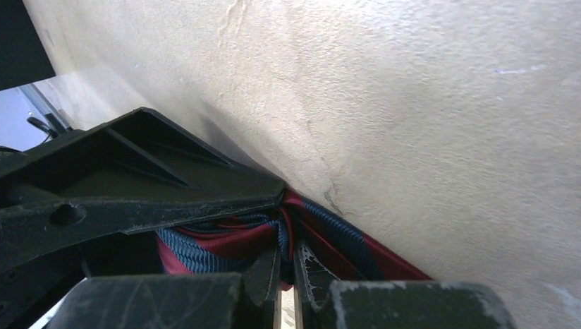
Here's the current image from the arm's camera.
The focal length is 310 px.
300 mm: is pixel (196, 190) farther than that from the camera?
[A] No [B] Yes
A
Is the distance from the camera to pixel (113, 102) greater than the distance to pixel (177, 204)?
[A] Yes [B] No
A
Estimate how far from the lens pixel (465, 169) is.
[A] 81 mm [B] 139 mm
A
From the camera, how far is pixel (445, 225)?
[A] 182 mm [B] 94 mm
B
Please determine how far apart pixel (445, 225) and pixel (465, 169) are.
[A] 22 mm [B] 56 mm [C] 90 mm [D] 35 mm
A
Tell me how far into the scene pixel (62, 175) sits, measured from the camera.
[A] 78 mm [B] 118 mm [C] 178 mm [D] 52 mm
B
